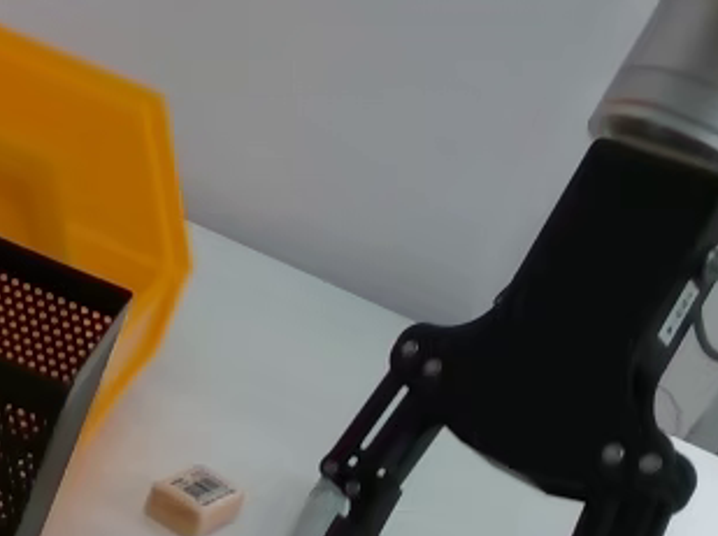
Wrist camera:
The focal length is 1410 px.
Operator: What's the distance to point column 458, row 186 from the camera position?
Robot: approximately 0.846 metres
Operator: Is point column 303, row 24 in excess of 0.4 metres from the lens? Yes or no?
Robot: yes
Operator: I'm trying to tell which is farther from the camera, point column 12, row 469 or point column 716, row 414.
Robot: point column 716, row 414
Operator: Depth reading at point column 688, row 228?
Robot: approximately 0.375 metres
